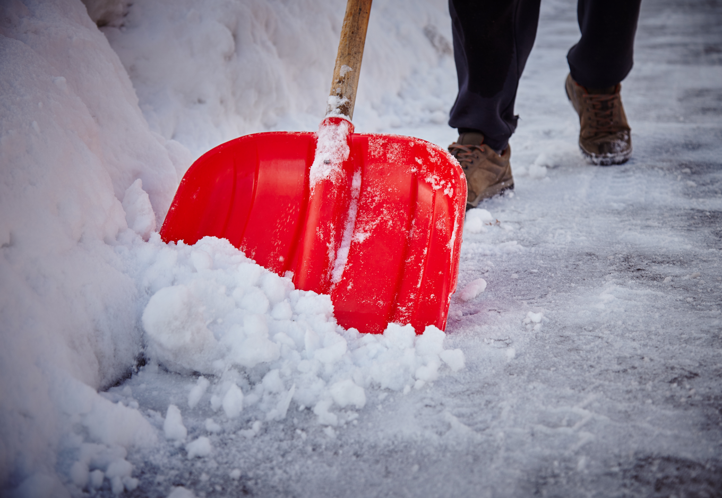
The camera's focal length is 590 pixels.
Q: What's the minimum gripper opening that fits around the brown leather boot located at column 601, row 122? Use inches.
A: Around 3.8 inches across.
